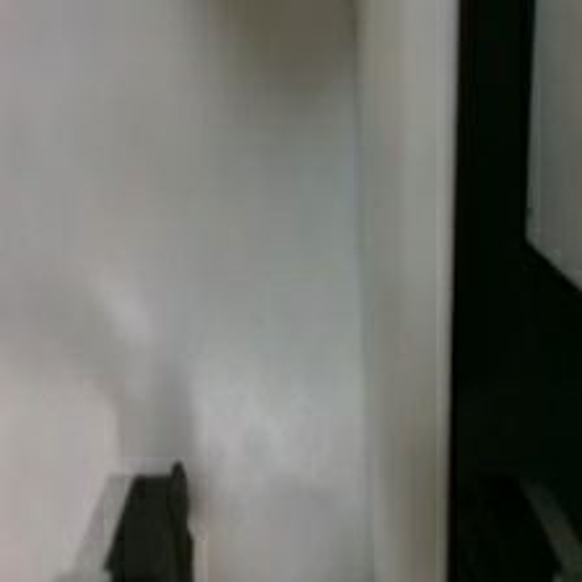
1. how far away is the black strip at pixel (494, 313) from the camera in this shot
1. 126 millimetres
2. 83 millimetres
2
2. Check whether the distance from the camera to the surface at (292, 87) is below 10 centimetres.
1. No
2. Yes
2
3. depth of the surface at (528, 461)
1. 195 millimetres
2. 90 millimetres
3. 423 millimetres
2
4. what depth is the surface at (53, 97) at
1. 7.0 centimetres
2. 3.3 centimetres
1
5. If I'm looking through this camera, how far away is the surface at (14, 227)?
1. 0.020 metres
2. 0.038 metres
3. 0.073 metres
3
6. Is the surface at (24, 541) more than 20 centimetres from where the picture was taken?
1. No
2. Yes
1
